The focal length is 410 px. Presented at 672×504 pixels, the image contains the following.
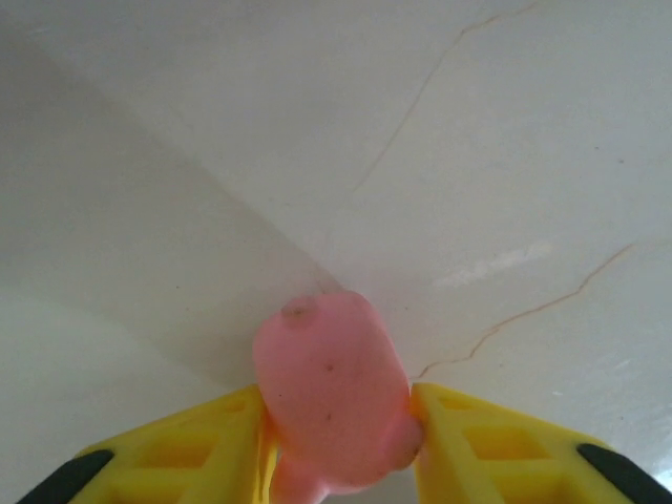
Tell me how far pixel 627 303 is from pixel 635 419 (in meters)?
0.036

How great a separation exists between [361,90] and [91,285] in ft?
0.233

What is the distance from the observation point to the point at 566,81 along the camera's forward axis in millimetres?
88

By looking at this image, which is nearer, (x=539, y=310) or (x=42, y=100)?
(x=42, y=100)

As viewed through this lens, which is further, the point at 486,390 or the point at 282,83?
the point at 486,390

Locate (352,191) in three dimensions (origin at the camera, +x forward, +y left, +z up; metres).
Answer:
(0.090, -0.003, 0.013)

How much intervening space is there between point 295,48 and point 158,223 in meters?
0.046

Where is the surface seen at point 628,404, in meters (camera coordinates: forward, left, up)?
(0.113, -0.081, -0.042)

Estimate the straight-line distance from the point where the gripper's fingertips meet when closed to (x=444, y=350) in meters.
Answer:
0.029

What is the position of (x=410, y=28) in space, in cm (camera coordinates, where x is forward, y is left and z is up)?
(8.3, -1.5, 4.5)

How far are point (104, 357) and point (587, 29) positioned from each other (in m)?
0.128

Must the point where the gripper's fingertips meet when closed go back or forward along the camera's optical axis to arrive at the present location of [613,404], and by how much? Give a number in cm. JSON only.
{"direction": "forward", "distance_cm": 1.9}

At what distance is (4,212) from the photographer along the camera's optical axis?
84 mm

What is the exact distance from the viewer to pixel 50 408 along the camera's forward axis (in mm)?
96

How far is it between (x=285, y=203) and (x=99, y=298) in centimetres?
4.6

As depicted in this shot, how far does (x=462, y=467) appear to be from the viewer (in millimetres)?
59

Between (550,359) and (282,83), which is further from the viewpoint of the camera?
(550,359)

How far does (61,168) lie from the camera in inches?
3.25

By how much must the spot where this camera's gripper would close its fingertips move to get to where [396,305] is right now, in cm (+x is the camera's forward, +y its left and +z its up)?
(0.4, -1.3, 2.2)

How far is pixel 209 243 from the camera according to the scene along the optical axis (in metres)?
0.089

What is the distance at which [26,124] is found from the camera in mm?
80

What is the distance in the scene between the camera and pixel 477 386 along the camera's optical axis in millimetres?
106

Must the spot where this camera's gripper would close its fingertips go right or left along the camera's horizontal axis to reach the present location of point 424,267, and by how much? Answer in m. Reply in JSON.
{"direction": "right", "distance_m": 0.019}

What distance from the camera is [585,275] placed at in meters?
0.101

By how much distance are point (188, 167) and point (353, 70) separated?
0.039 metres
